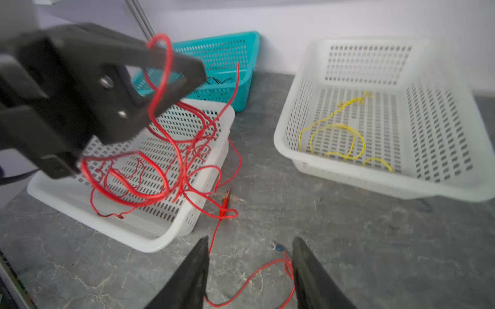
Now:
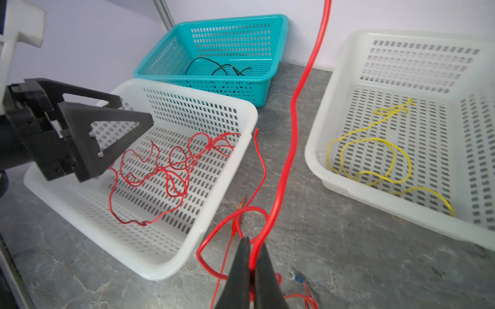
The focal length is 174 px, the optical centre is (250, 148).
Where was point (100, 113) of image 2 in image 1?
moved
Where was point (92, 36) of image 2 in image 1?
hidden
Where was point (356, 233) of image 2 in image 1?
[327, 206]
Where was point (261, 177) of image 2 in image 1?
[244, 169]
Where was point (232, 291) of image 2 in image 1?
on the gripper
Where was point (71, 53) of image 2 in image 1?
hidden
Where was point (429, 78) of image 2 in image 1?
[379, 73]
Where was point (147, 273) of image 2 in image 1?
[144, 247]
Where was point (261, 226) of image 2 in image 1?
[245, 211]
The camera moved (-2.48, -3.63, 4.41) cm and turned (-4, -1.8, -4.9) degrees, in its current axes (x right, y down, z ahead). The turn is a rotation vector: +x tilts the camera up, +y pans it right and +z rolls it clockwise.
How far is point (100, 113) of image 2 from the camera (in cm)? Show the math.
Same point in image 1: it moved, so can't triangulate
Depth ≈ 16.4 cm
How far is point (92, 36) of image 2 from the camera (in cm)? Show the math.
Same point in image 1: hidden, so can't triangulate
Depth ≈ 52.8 cm
